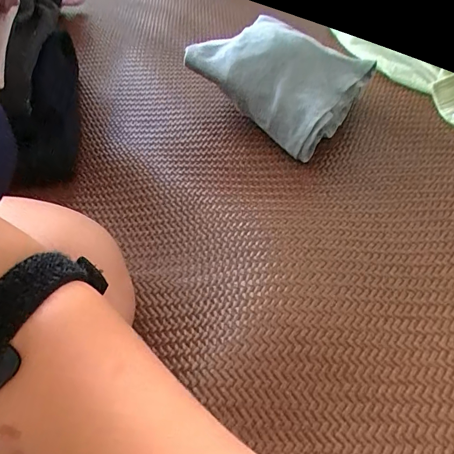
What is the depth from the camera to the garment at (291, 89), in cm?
43.3
